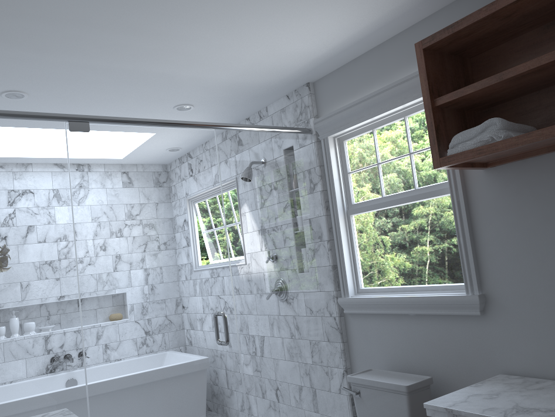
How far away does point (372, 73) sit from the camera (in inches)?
119

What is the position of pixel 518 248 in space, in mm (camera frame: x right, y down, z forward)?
(1073, 179, 2318)

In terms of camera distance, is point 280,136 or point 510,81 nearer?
point 510,81

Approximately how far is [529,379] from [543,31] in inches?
58.2

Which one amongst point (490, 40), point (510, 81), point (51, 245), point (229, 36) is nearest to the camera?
point (510, 81)

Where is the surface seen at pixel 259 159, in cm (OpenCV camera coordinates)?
(-26, -68, 727)

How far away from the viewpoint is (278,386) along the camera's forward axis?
5641 mm

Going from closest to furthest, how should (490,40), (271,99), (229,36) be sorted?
1. (490,40)
2. (229,36)
3. (271,99)

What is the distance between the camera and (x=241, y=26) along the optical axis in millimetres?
2534

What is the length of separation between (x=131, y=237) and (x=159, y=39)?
4837mm

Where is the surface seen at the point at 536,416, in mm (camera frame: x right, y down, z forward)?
(892, 714, 1794)

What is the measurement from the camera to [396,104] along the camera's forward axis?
2.83m

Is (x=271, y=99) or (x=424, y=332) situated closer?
(x=424, y=332)

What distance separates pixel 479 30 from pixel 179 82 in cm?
175

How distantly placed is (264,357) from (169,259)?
2.10m

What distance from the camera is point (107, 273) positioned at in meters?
6.58

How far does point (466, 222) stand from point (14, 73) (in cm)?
244

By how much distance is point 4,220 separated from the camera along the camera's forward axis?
6562 millimetres

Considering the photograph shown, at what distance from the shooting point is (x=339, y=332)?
129 inches

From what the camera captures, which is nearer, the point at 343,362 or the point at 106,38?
the point at 106,38

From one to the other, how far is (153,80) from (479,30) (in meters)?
1.82

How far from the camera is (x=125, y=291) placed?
21.5 ft

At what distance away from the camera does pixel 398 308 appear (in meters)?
2.88
